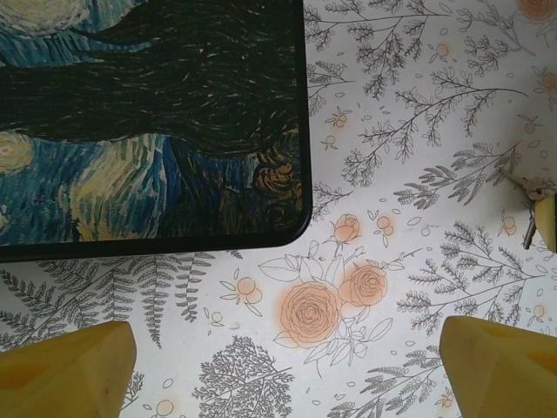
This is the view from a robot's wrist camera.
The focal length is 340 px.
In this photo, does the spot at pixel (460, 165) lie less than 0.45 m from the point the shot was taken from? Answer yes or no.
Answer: Yes.
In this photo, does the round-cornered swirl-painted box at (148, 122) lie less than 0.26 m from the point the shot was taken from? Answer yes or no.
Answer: Yes.
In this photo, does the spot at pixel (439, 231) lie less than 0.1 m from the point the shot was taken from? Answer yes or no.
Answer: No.
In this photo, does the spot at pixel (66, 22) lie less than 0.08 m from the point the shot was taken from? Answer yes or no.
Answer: No.
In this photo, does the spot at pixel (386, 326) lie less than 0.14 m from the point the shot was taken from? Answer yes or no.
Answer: No.
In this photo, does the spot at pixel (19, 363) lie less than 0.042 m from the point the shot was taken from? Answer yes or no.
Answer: No.
